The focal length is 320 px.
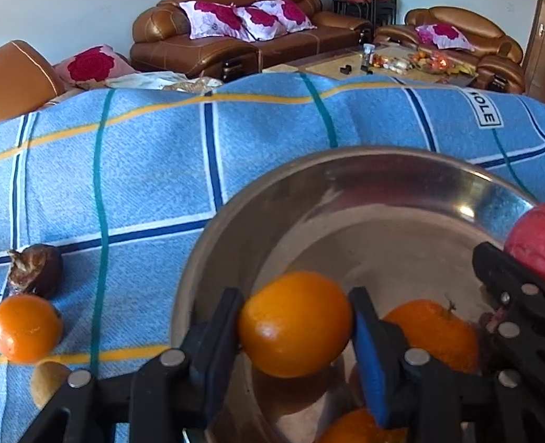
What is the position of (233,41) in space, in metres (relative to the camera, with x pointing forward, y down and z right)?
(1.812, -1.149, -0.265)

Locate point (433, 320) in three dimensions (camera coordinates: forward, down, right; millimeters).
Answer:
(104, 37, 59)

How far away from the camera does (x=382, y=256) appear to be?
17.9cm

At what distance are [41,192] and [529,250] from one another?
0.925ft

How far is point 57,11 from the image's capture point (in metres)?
1.465

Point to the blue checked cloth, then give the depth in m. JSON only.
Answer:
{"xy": [146, 172], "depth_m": 0.190}

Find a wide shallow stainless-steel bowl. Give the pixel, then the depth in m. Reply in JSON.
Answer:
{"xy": [356, 184], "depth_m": 0.189}

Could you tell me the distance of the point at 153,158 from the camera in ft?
0.624

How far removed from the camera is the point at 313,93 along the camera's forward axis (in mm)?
225

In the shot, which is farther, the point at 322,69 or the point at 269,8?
the point at 269,8

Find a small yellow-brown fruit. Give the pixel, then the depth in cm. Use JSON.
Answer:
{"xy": [47, 379], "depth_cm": 10.3}

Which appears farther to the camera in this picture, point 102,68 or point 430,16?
point 430,16

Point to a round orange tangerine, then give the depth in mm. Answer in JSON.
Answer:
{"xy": [295, 322], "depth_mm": 93}

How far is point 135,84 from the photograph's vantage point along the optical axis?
3.979ft

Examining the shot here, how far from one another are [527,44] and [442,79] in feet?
8.342

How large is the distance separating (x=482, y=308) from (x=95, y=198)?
24.7 cm

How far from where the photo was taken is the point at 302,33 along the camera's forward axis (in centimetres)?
232.4

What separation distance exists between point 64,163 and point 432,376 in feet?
0.764

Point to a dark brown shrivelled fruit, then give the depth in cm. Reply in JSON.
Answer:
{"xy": [36, 270], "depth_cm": 14.7}

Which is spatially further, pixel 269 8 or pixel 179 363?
pixel 269 8

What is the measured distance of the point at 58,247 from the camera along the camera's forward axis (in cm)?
18.1

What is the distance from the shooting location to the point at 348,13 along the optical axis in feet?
10.067
